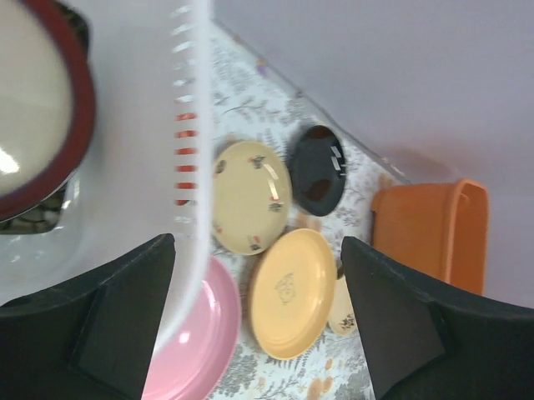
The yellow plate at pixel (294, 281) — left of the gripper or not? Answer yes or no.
No
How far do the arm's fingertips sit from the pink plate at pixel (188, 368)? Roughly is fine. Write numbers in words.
Thirteen inches
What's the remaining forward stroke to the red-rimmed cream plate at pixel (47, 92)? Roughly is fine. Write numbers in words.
Six inches
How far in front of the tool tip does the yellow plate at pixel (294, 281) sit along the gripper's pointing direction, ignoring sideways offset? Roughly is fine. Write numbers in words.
Six inches
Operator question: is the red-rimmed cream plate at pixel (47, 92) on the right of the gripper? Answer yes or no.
No
